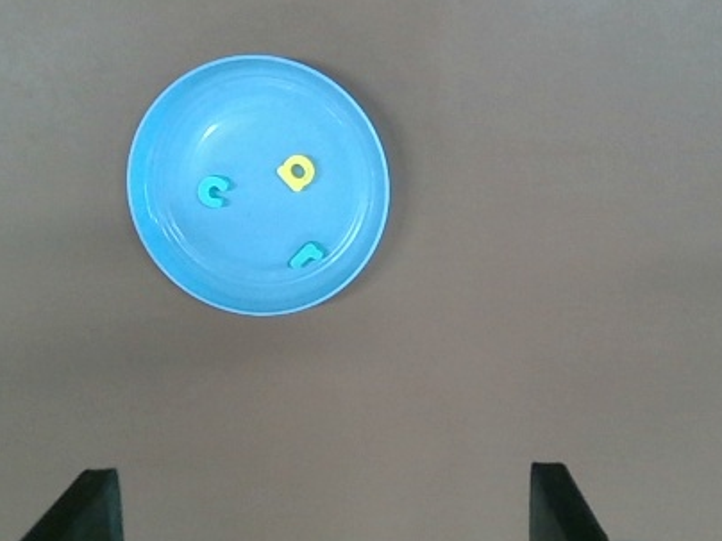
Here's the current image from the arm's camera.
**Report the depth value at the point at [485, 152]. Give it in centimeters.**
52.6

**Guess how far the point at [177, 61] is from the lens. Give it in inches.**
20.4

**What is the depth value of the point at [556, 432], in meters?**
0.588

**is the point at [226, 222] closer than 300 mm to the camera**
No.

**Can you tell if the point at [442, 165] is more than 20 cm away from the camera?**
Yes.

